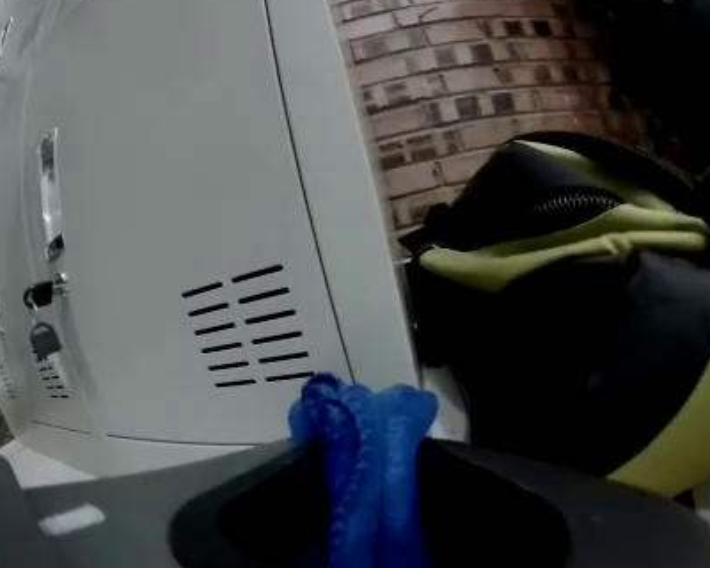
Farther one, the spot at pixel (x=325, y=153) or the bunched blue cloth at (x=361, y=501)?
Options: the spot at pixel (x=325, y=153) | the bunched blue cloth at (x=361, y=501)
the spot at pixel (x=325, y=153)
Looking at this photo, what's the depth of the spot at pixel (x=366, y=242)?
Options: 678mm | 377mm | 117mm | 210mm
117mm
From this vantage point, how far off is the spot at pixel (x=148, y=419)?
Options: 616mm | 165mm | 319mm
165mm
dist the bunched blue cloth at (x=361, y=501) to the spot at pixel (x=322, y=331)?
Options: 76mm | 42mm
76mm
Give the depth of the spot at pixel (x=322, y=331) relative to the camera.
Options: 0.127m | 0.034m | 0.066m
0.127m
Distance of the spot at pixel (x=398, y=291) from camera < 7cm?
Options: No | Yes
No
